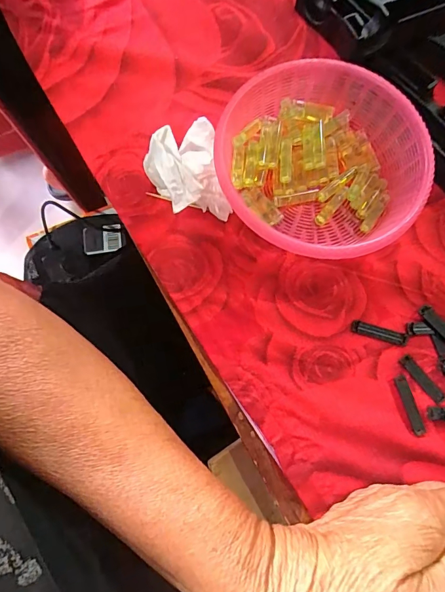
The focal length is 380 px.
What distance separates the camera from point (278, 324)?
0.313 metres

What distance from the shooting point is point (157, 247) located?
323mm

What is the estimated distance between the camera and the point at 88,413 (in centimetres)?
17.7

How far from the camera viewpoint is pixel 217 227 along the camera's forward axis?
1.061 feet

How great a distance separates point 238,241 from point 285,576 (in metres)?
0.233

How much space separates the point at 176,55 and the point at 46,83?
125mm

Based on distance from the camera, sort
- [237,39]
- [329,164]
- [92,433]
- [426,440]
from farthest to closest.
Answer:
1. [237,39]
2. [329,164]
3. [426,440]
4. [92,433]

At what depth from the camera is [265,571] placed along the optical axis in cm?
15.7

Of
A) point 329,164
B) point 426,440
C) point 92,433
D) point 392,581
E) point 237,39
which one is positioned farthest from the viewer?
point 237,39

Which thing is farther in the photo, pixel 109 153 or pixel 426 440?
pixel 109 153

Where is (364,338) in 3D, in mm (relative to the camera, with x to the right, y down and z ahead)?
(119, 36, 313)

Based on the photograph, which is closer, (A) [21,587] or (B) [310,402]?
(A) [21,587]

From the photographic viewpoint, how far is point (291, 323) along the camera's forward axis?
0.313 m

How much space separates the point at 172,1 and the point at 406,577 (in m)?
0.490

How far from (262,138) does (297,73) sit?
58 millimetres

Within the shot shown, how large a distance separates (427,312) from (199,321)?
0.627ft

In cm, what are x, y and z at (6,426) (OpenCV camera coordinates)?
(-10.0, 6.1, 17.6)

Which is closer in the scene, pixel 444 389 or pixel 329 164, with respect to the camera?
pixel 444 389

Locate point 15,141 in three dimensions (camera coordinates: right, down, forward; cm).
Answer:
(-29.4, -22.0, 54.1)

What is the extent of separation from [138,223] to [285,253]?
128 mm

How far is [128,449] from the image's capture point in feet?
0.574

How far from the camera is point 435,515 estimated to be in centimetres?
16.8

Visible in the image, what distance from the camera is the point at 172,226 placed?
325 millimetres
